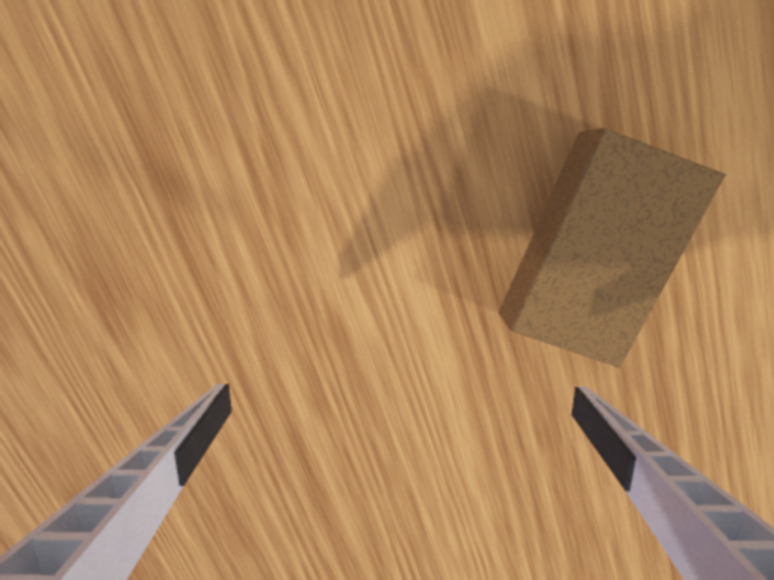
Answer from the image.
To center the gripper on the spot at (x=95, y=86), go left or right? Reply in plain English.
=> The spot at (x=95, y=86) is positioned to the gripper's left.
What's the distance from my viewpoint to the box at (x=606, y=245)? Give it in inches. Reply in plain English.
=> From where the picture was taken, the box is about 7 inches away.
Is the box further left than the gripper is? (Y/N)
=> N.
